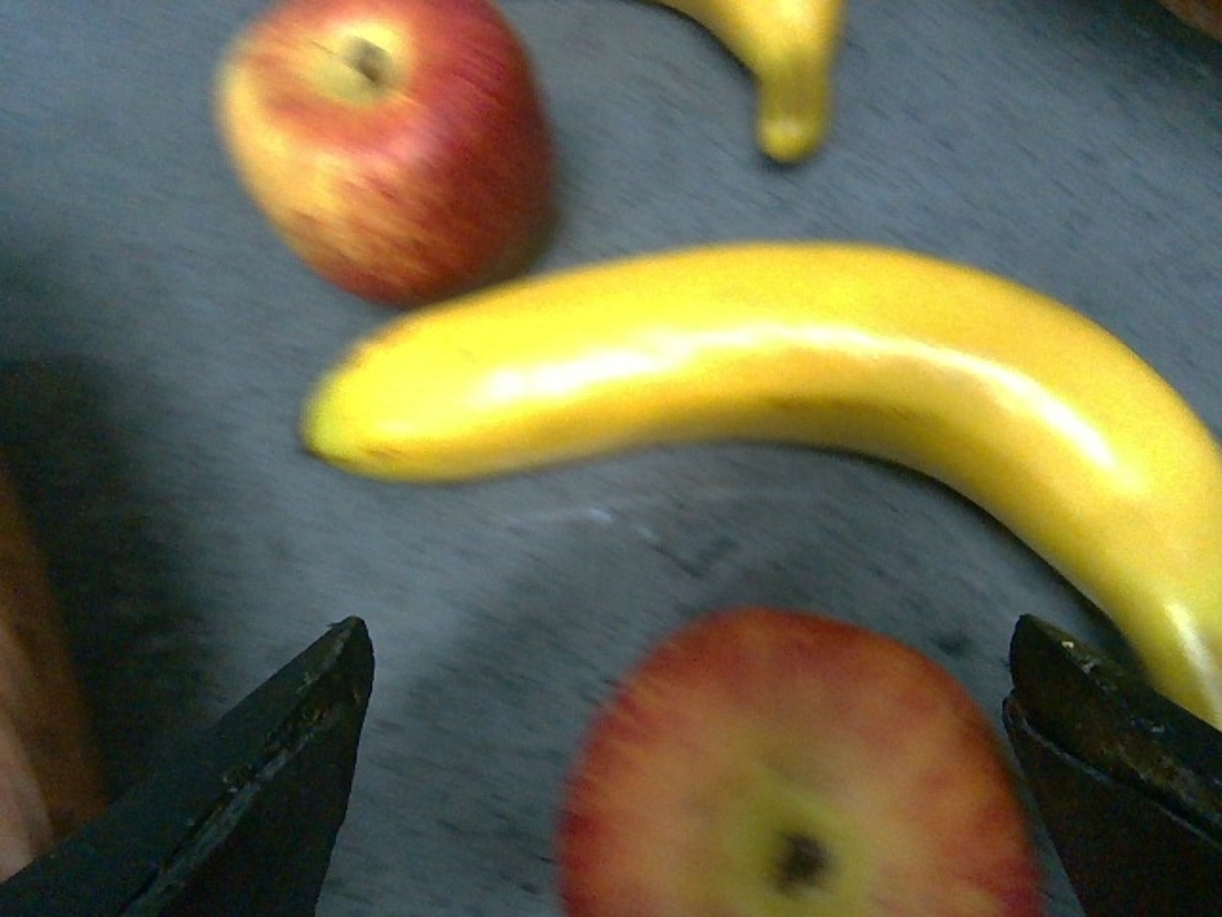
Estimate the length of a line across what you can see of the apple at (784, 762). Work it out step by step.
True span ≈ 5.7 cm
Opposite edges: (575, 762), (1007, 762)
Apparent span = 1007 - 575 = 432 px
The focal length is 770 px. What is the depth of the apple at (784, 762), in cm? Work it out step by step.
Depth = focal length * true span / apparent span = 770 * 5.7 / 432 = 10.2 cm
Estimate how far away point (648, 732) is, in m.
0.10
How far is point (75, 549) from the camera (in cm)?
19.6
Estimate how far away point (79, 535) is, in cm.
19.7
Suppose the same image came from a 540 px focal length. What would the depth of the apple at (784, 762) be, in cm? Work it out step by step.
Depth = focal length * true span / apparent span = 540 * 5.7 / 432 = 7.1 cm
